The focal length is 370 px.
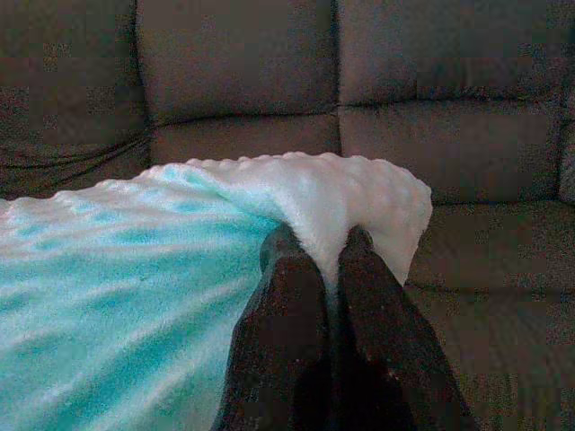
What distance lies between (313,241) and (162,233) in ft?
0.190

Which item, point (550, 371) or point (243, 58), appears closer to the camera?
point (550, 371)

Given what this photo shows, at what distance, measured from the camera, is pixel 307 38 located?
84.7 cm

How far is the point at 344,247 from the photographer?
84 millimetres

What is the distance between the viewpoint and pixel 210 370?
0.270 feet

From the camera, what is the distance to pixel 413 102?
2.890ft

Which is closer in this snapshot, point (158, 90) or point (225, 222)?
point (225, 222)

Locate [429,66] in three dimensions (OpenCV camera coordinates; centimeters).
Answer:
(33.1, -33.6, 83.3)

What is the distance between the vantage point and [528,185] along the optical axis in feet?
2.844

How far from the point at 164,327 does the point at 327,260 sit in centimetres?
4.5

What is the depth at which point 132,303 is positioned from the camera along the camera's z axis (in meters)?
0.096

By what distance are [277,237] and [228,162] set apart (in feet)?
0.230

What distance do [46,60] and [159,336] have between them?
1016 millimetres

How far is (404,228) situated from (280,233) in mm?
67

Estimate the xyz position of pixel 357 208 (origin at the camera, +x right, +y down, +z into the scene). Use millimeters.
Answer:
(21, -1, 109)

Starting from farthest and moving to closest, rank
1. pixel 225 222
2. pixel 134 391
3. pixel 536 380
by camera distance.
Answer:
pixel 536 380, pixel 225 222, pixel 134 391

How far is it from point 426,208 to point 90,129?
947 millimetres

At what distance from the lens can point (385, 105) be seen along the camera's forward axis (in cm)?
88.8

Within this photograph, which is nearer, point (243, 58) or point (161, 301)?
point (161, 301)

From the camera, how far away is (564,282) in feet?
1.969

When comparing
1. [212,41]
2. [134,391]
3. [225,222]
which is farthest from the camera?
[212,41]

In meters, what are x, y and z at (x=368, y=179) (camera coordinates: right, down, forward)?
(0.031, -0.012, 0.137)

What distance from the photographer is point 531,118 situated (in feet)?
2.819
